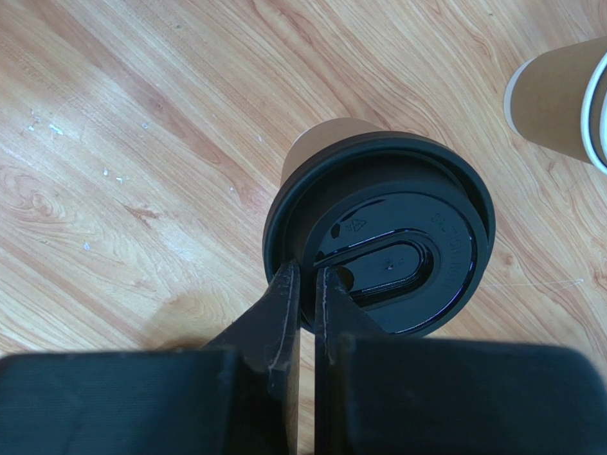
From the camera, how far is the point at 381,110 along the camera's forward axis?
0.293m

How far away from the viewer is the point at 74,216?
27.9 centimetres

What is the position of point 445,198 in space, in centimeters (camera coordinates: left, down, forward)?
(-4.7, -1.0, 13.7)

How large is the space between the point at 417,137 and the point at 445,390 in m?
0.120

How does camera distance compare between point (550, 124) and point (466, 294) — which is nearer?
point (466, 294)

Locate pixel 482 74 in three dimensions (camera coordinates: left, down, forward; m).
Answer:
(-0.130, -0.111, 0.297)

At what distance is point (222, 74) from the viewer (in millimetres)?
267

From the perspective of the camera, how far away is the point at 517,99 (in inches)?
11.39

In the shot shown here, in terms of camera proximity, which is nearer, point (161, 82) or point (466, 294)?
point (466, 294)

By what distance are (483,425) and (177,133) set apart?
10.75 inches

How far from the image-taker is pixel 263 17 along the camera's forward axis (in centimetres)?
26.1

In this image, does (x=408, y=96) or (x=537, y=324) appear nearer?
(x=408, y=96)

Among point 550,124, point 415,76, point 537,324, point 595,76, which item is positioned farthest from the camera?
point 537,324

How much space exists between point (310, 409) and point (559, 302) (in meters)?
0.246

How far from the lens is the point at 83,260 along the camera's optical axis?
28.9cm

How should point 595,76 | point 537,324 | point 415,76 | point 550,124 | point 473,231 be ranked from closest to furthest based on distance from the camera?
point 473,231 < point 595,76 < point 550,124 < point 415,76 < point 537,324

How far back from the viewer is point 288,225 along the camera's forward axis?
0.146 meters

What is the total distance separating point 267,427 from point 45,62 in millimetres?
274

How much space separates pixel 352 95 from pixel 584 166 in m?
0.207

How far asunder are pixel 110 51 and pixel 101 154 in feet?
0.212

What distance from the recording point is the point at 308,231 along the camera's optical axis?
0.136 metres

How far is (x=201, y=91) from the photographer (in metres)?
0.268

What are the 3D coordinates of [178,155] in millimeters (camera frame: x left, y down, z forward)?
(84, -48, 279)
